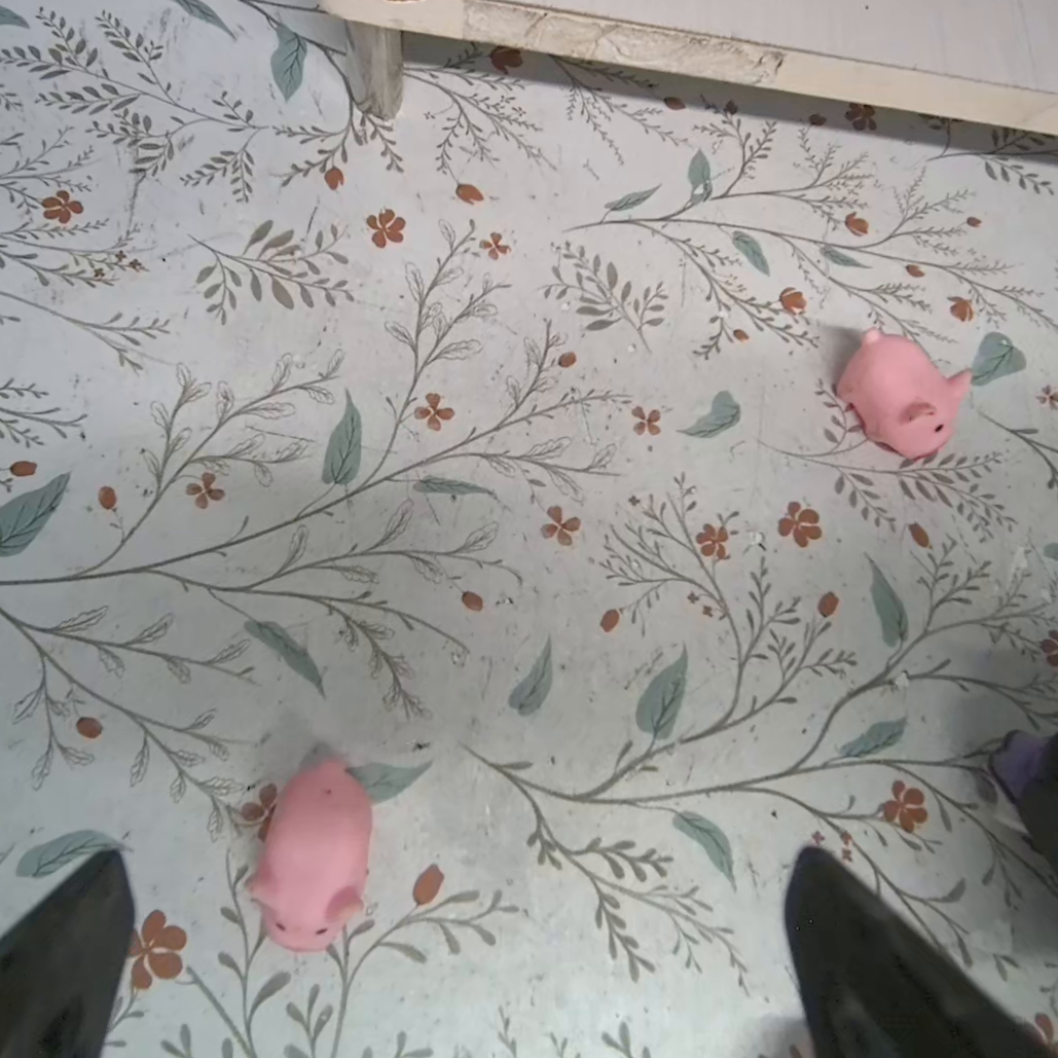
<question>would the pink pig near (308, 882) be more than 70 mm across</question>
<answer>no</answer>
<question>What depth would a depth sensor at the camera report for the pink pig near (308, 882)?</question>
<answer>191 mm</answer>
